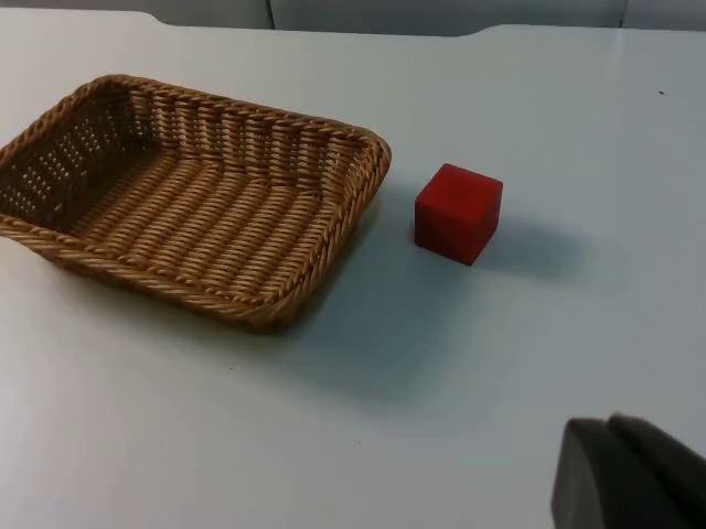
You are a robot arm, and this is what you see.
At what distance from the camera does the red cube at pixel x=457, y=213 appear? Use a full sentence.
Judging by eye, the red cube at pixel x=457, y=213 is 48.0 centimetres from the camera.
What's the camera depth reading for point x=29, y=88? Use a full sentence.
The scene depth at point x=29, y=88 is 72.1 centimetres.
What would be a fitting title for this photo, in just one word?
Tabletop
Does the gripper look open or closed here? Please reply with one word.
Closed
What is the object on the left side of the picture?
It is an empty brown woven basket.
